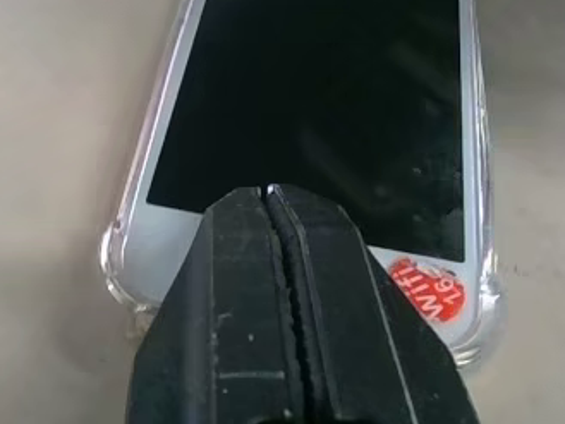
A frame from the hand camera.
### How far from the camera would you say the surface at <19, 96> is (centimetres)? Leave out the unit.
11.9

### How far from the camera would you say the surface at <165, 59> is (centimetres)? Leave out the unit.
12.5

### How far from the camera would you say the surface at <121, 199> is (centimetres)? Leave out the unit.
10.9

